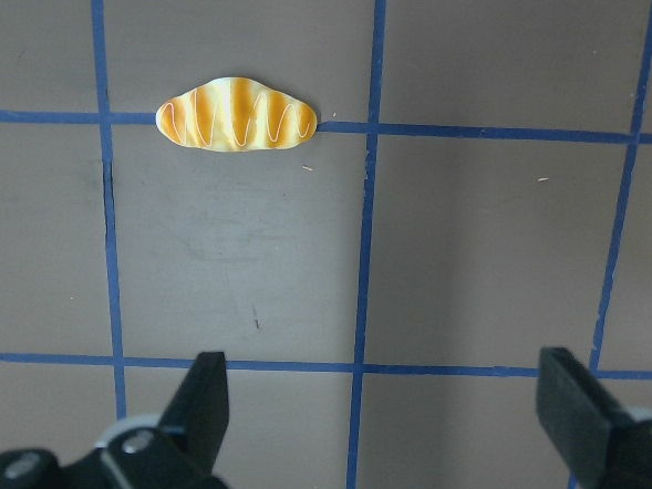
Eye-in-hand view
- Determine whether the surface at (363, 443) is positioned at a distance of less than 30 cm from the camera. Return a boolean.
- False
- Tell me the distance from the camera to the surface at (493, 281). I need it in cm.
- 49.7 cm.
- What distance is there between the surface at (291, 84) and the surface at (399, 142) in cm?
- 10.8 cm.
